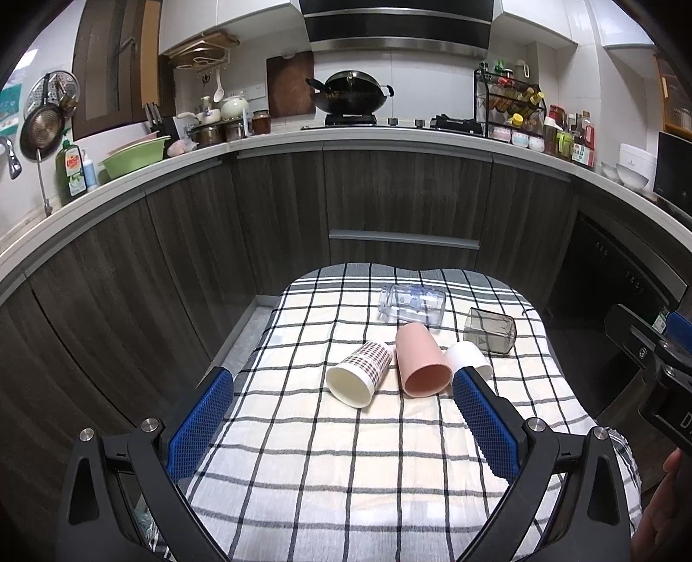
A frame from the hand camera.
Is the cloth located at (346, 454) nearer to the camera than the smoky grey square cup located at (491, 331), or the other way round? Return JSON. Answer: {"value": "cloth"}
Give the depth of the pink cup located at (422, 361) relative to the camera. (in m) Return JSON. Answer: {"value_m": 0.340}
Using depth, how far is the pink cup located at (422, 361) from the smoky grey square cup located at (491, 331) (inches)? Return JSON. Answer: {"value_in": 7.4}
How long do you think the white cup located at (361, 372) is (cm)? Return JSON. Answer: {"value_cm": 10.2}
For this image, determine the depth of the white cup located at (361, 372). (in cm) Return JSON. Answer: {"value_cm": 33.6}
